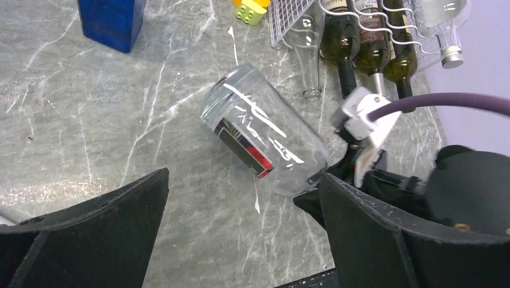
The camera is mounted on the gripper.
Input: As the camera sees it, on which side, left or right, is the blue bottle at [112, 17] free to be touched without a sideways swipe also catching the dark label at [227, 132]?
Output: left
Input: Trading the positions of the blue bottle at [112, 17] and the dark label at [227, 132], which of them, the blue bottle at [112, 17] or the dark label at [227, 132], moves to the right?
Output: the blue bottle
